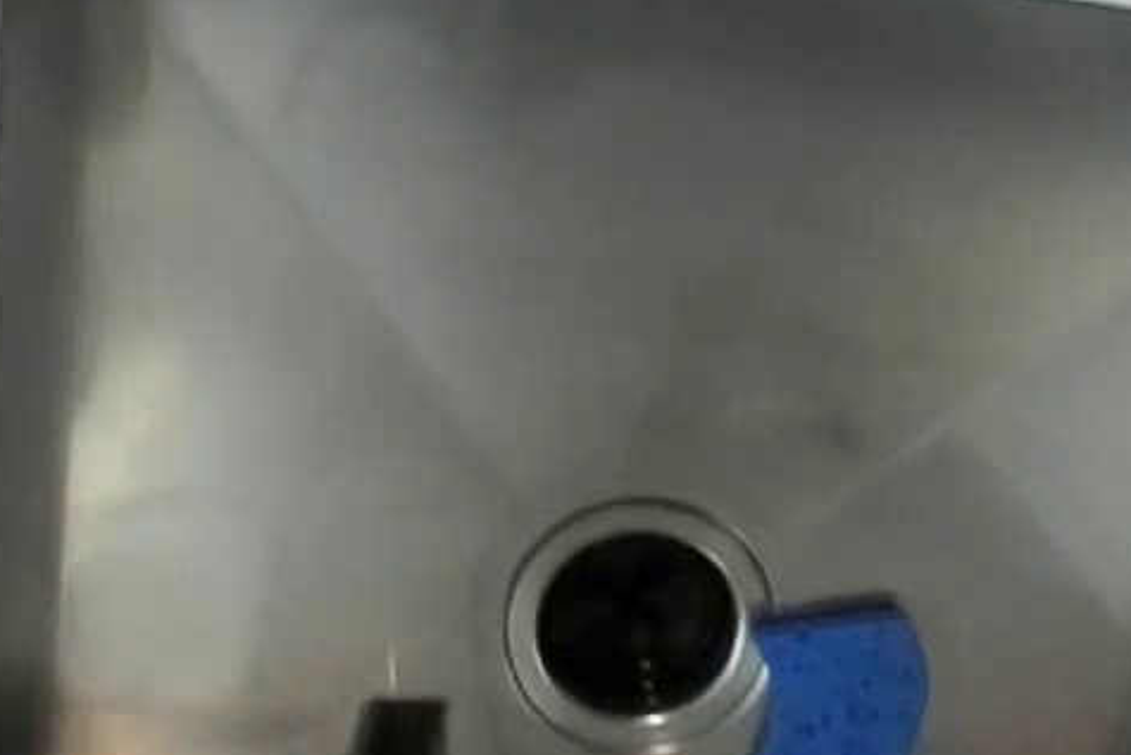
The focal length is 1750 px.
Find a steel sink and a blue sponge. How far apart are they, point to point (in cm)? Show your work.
Steel sink: pixel (958, 198), depth ~ 69.8 cm
Blue sponge: pixel (836, 737), depth ~ 76.0 cm
Offset across the image ~ 22.4 cm
Depth offset = 76.0 - 69.8 = 6.2 cm
Distance = sqrt(offset across the image**2 + depth offset**2) = sqrt(22.4**2 + 6.2**2) = 23.2 cm
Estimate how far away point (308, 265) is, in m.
0.696
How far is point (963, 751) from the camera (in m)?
0.780
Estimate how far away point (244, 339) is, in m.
0.705
